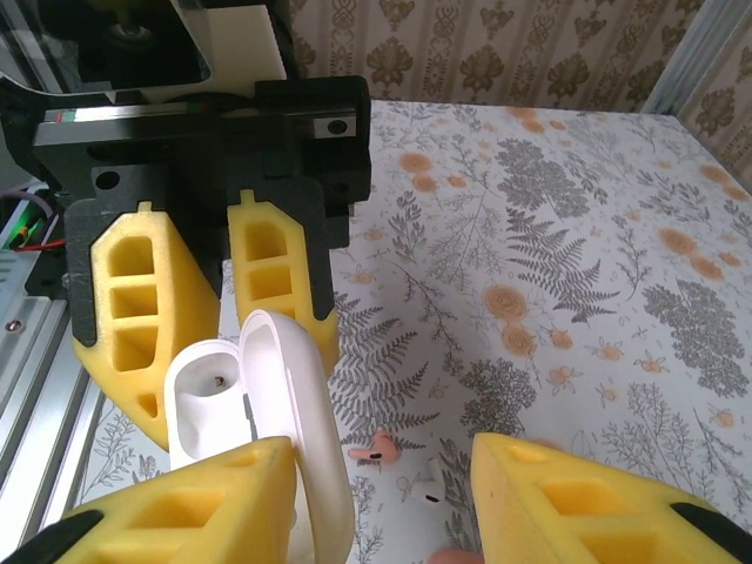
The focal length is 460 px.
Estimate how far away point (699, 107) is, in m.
0.71
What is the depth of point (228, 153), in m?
0.13
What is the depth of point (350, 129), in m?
0.14
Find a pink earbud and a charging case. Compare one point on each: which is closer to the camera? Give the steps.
Pink earbud: at (382, 451), depth ≈ 30.5 cm
Charging case: at (230, 396), depth ≈ 11.1 cm
Compare the depths: 11.1 < 30.5
Answer: charging case
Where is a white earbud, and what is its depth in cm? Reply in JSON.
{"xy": [427, 490], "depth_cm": 30.4}
